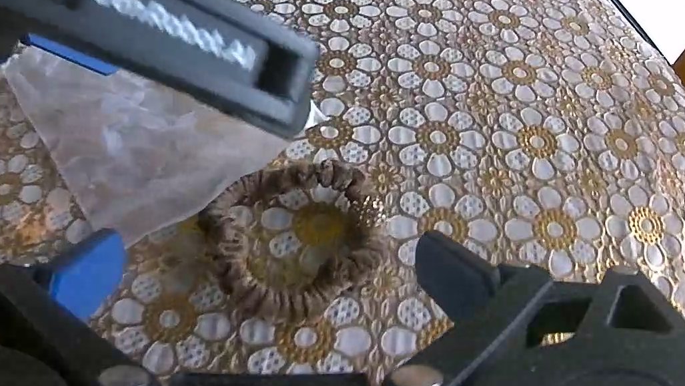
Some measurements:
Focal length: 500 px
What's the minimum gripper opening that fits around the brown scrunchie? about 2.4 inches
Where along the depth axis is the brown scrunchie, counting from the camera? about 6.4 inches
